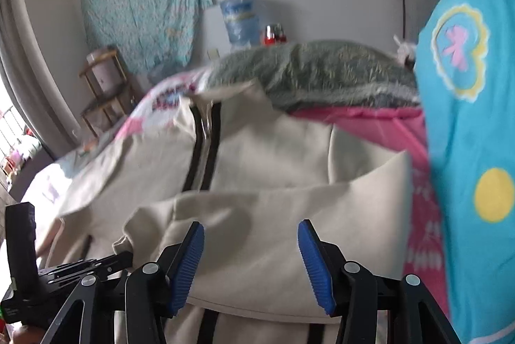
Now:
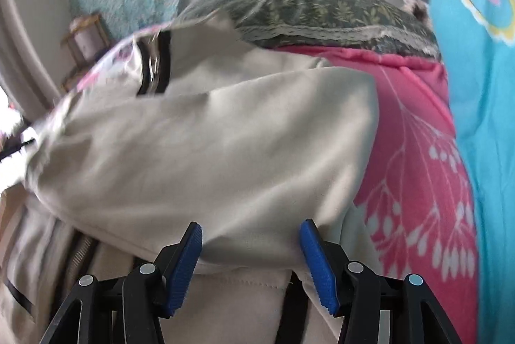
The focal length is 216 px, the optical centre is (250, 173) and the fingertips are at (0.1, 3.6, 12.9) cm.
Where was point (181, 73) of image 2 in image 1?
[230, 135]
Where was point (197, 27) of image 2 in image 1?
[239, 97]
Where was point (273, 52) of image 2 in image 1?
[298, 119]
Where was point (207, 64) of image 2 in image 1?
[250, 128]
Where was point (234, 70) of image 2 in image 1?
[270, 135]
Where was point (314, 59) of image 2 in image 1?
[329, 127]
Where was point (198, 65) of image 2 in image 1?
[242, 128]
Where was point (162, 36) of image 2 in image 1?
[215, 106]
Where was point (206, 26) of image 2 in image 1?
[246, 95]
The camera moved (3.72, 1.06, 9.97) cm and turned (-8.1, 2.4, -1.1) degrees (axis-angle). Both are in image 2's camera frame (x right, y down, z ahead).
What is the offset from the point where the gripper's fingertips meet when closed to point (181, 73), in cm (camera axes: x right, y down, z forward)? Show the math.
In image 1: (230, 135)
Lens distortion: too large to triangulate
Estimated depth ≈ 23.5 cm
Right of the camera ≈ -8.5 cm
Down from the camera ≈ -12.2 cm
From the fingertips = (right, down, depth) − fingertips = (-8.5, -12.2, 23.5) − (0.1, 3.6, 12.9) = (-8.6, -15.8, 10.6) cm
Between the fingers? no
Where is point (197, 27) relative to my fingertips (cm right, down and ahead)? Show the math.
In image 1: (239, 97)
Lens distortion: too large to triangulate
Estimated depth ≈ 22.3 cm
Right of the camera ≈ -6.8 cm
Down from the camera ≈ -18.4 cm
From the fingertips = (right, down, depth) − fingertips = (-6.8, -18.4, 22.3) − (0.1, 3.6, 12.9) = (-6.9, -22.0, 9.4) cm
Between the fingers? no
